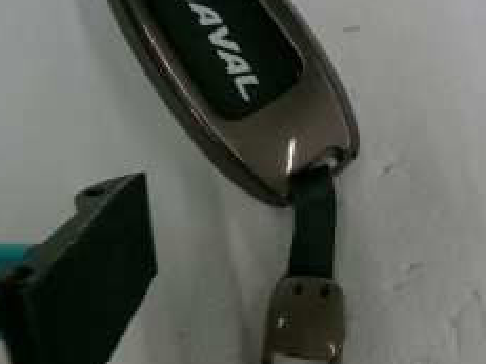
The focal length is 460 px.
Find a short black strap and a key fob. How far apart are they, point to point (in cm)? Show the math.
Short black strap: at (312, 259), depth: about 11.8 cm
Key fob: at (230, 55), depth: about 11.5 cm
Difference in the image plane: about 5.6 cm
Depth difference = 11.8 - 11.5 = 0.3 cm
Distance = sqrt(difference in the image plane^2 + depth difference^2) = sqrt(5.6^2 + 0.3^2) = 5.6 cm
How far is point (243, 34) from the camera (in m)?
0.116
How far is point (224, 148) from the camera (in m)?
0.110
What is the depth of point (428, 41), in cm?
13.7
